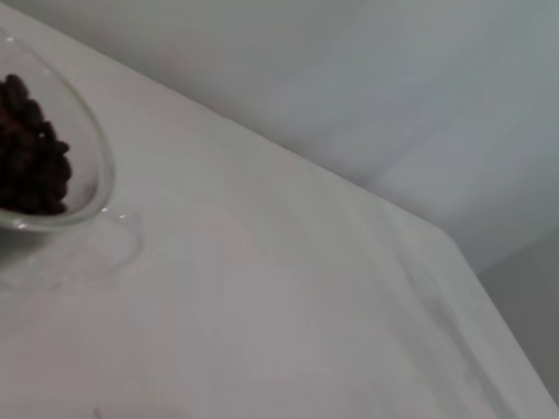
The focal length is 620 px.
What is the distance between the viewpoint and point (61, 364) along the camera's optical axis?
0.796 feet

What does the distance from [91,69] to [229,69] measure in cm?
12.7

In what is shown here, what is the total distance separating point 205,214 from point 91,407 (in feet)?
0.583

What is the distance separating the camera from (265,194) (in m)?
0.494

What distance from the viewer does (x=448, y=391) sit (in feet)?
1.795

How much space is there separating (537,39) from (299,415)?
46.2 cm

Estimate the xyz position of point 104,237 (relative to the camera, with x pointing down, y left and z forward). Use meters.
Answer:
(0.014, 0.087, 0.308)

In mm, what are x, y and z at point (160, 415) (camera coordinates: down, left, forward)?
(88, 51, 265)

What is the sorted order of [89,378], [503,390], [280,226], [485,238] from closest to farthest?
[89,378], [280,226], [503,390], [485,238]

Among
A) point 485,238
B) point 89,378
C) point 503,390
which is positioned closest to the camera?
point 89,378

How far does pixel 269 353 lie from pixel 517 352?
574 mm

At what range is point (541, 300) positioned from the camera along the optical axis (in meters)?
1.086

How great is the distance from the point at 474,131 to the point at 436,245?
0.178 metres

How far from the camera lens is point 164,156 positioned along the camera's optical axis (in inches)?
15.90

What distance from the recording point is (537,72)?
2.187 ft

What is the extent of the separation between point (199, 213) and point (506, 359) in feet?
1.727

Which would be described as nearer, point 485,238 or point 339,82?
point 339,82

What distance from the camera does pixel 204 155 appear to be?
1.480 feet

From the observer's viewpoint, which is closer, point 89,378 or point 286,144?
point 89,378

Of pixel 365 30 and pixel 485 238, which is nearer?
pixel 365 30

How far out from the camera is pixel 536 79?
0.678 m

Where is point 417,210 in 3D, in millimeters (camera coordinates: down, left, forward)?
(1, -185, 828)

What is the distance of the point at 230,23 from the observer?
0.457m
